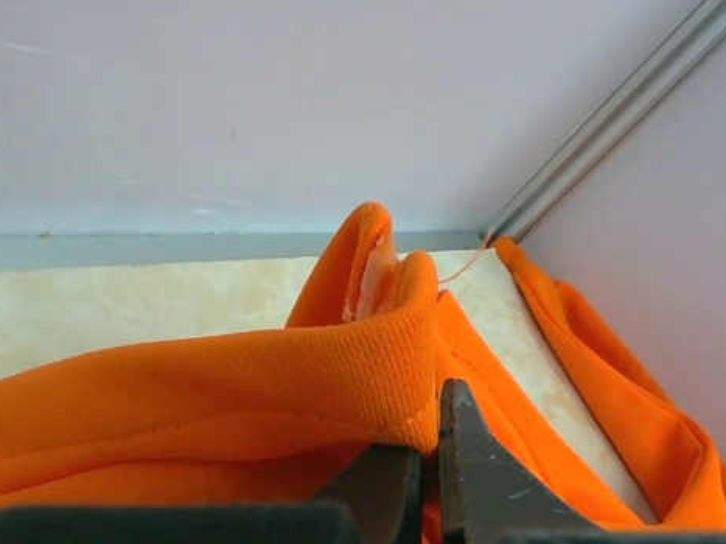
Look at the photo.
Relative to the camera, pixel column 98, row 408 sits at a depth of 138 millimetres.
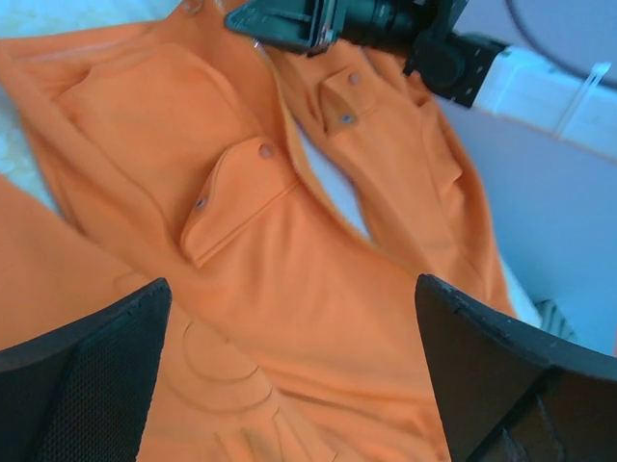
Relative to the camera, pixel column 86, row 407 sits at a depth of 86 millimetres.
